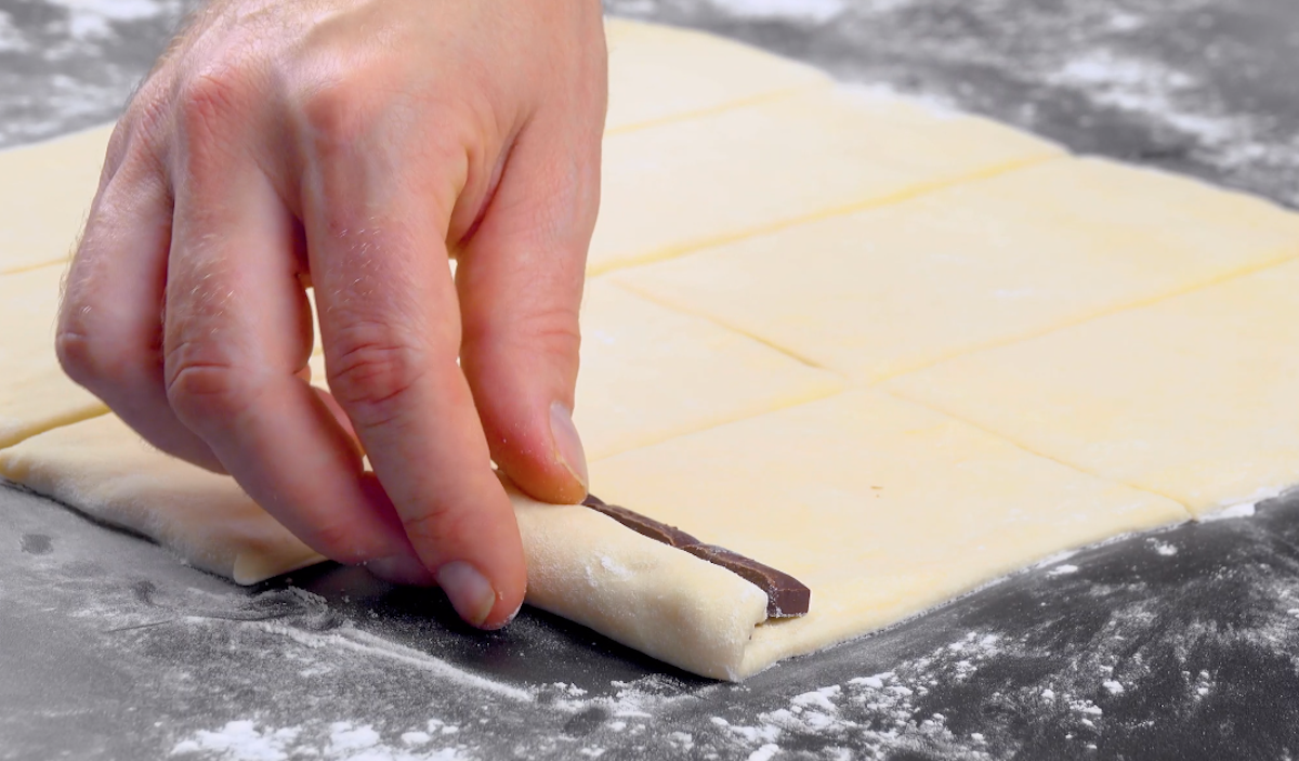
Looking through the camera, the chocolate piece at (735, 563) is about 38.9 centimetres away.
